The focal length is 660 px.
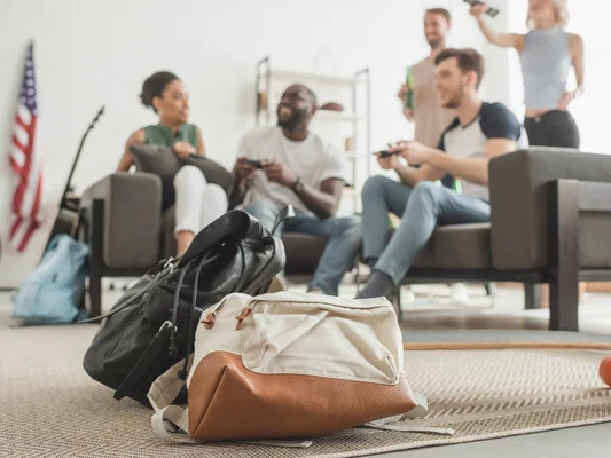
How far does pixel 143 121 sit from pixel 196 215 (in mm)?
2816

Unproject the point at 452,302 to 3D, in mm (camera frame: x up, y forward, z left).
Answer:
(-441, 3932, -874)

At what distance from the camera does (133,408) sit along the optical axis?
113cm

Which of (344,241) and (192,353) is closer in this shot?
(192,353)

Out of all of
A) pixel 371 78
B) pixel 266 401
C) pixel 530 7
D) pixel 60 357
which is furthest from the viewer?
pixel 371 78

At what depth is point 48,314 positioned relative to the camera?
8.56 feet

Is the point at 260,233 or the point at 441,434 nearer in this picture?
the point at 441,434

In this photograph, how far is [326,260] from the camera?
263 centimetres

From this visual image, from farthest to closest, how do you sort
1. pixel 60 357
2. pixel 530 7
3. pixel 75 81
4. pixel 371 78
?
pixel 371 78, pixel 75 81, pixel 530 7, pixel 60 357

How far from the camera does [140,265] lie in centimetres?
265

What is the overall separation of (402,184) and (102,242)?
1.23 metres

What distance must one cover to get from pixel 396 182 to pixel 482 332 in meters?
1.28

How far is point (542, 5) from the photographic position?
145 inches

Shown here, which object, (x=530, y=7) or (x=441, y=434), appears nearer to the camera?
(x=441, y=434)

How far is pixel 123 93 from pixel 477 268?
3.67 metres

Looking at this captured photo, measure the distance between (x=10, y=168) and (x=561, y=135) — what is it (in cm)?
369

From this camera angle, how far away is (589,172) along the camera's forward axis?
2049 mm

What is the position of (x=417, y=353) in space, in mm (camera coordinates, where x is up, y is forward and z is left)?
(-356, 1888, -321)

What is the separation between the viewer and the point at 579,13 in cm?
559

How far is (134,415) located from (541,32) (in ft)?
11.3

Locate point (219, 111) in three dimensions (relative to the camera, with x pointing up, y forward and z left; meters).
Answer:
(0.95, 5.36, 0.70)

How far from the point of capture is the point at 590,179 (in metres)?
2.05

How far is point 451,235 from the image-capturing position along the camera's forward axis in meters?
2.27
